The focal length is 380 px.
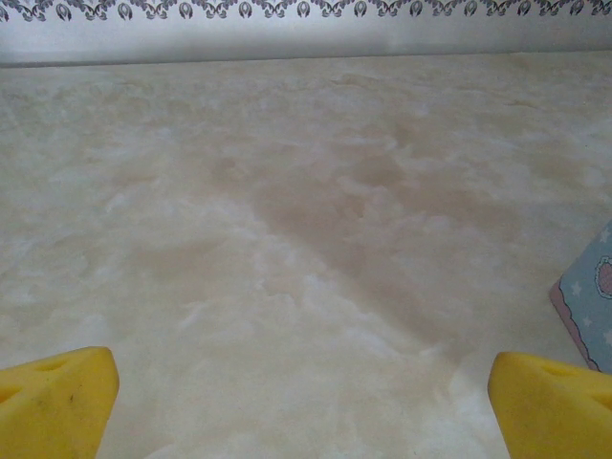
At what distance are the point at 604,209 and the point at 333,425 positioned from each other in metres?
0.228

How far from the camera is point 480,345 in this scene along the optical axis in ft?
0.583

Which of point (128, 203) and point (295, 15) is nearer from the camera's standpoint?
point (128, 203)

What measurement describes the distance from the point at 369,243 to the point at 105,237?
15.7 cm

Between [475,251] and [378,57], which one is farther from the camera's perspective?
[378,57]

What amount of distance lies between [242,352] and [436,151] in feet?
0.687

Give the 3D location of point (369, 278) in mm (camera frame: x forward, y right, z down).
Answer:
(204, 38, 25)

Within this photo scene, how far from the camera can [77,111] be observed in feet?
1.055

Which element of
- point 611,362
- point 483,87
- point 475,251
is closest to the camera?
point 611,362

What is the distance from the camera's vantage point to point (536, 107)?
33.6cm

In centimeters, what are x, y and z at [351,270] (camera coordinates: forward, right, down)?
(20.8, 2.9, 2.1)

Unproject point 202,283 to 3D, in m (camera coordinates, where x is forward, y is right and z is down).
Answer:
(0.201, -0.052, 0.027)

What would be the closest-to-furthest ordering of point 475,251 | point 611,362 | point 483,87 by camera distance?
point 611,362 → point 475,251 → point 483,87

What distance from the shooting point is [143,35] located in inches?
15.31

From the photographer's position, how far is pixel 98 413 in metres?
0.087

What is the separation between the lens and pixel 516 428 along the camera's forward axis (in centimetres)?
8.2

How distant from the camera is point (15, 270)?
20.5cm

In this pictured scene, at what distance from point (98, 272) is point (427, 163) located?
0.229 m

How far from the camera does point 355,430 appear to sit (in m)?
0.152

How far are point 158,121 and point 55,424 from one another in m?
0.281

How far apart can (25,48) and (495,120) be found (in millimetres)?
469

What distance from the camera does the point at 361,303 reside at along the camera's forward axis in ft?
0.635
